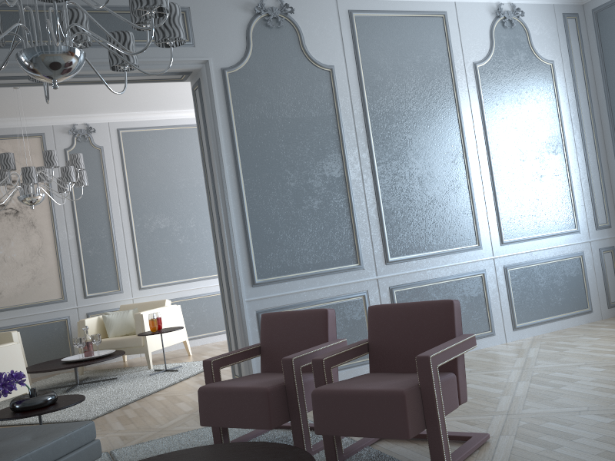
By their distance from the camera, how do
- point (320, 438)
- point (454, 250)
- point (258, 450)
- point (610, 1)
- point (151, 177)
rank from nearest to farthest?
1. point (258, 450)
2. point (320, 438)
3. point (454, 250)
4. point (610, 1)
5. point (151, 177)

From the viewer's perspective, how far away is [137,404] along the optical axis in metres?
4.94

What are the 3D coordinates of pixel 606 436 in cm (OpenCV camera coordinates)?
(122, 84, 275)

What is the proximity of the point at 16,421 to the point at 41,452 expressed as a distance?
2737 mm

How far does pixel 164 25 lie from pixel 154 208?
5.46 meters

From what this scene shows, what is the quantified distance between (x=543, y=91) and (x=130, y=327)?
4.57 meters

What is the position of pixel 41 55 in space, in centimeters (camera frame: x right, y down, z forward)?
(-90, -59, 234)

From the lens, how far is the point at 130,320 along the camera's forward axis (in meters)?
7.06

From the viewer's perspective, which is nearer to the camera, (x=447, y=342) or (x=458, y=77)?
(x=447, y=342)

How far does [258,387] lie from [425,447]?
78 centimetres

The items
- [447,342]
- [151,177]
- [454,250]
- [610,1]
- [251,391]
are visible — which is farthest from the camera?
[151,177]

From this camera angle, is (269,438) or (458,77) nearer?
(269,438)

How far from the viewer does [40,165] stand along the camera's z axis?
7427 millimetres

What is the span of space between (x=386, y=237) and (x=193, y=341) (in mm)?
3815

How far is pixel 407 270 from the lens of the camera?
16.0ft

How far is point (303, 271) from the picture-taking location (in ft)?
15.0

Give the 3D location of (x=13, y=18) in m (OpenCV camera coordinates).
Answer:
(-1.71, -1.23, 4.00)

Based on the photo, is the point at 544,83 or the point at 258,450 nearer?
the point at 258,450

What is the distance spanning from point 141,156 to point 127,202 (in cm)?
56

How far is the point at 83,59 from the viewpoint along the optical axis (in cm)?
245

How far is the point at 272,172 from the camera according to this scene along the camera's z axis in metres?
4.55

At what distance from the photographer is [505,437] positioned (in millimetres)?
2942

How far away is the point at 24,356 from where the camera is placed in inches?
262
